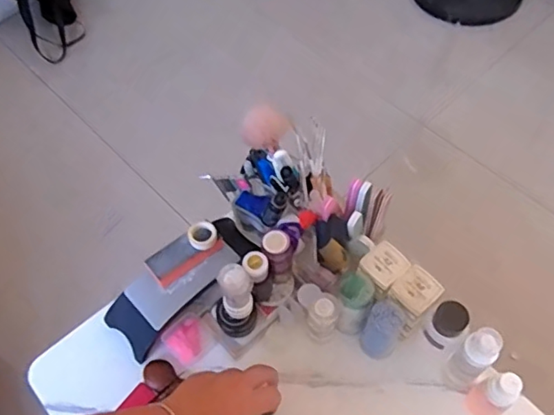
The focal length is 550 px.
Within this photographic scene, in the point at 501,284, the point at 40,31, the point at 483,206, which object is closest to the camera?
the point at 501,284

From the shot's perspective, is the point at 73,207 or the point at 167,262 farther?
the point at 73,207

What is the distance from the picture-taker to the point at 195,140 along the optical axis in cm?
246.5

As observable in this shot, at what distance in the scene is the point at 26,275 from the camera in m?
2.30

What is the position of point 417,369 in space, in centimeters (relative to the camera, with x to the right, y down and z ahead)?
(17.2, 20.0, 67.9)

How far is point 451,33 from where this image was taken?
7.434 ft

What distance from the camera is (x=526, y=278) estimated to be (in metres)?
1.34

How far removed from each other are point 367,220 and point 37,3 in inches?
71.58

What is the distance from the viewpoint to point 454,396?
2.166 feet

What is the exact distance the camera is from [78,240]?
7.728 ft

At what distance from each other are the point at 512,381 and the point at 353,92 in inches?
78.79

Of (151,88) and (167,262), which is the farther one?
(151,88)

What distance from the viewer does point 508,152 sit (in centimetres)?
231.0

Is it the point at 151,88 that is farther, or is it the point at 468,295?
the point at 151,88

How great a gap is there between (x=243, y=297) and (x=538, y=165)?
2018 mm

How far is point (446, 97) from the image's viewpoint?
2.28 m

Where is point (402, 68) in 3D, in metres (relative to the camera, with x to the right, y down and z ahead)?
(0.539, -0.598, 2.364)

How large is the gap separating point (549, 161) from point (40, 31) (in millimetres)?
2067

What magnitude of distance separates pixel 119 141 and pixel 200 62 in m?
0.49

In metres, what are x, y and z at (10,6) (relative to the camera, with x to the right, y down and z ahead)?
(-0.982, -0.742, 2.002)

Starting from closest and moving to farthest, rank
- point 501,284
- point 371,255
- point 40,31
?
point 371,255 → point 501,284 → point 40,31

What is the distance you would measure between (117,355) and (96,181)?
5.795 ft

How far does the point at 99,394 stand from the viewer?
71.7 centimetres
